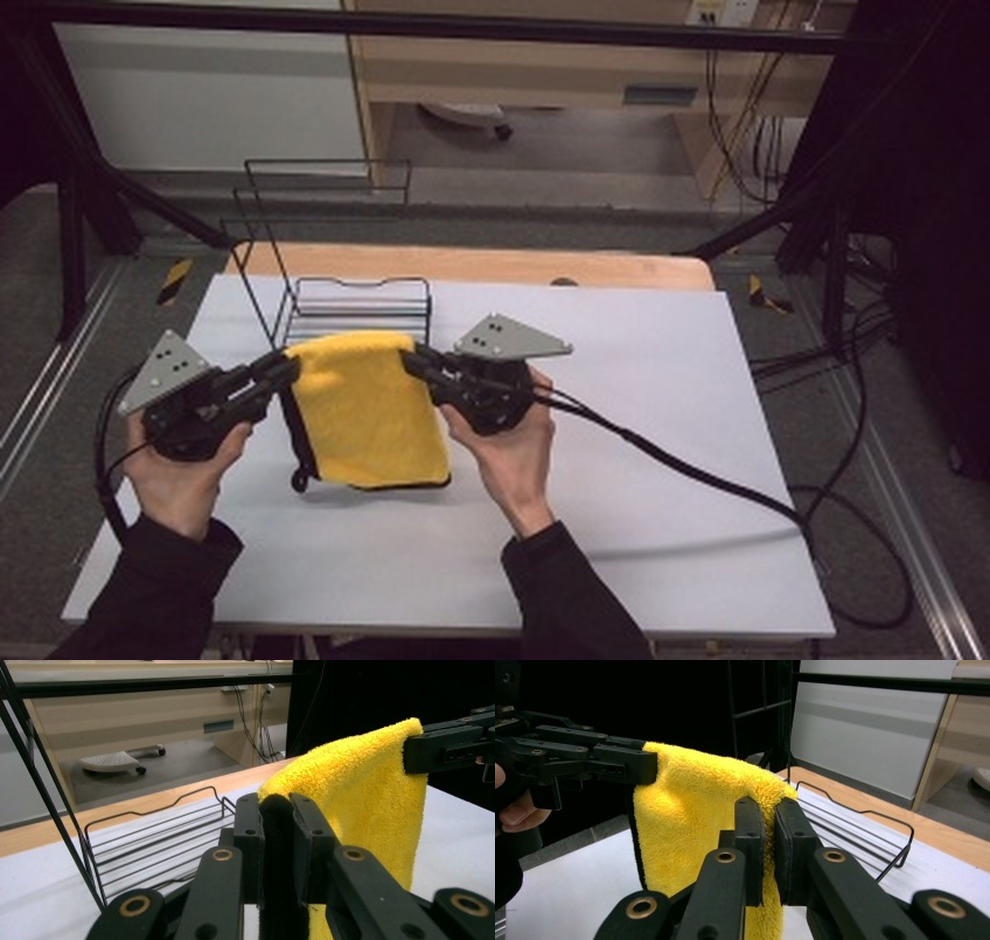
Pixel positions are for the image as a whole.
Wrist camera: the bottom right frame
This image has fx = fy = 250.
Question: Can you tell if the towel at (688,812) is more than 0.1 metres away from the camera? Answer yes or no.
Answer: yes

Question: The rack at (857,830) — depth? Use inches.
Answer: I'd say 15.8 inches.

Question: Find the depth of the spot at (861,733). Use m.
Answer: Maybe 1.431 metres.

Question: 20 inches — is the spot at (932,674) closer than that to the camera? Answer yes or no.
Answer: no

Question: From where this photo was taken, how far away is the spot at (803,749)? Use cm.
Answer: It's about 181.6 centimetres away.

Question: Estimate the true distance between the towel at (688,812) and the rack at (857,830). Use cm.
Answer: It's about 32.2 centimetres.

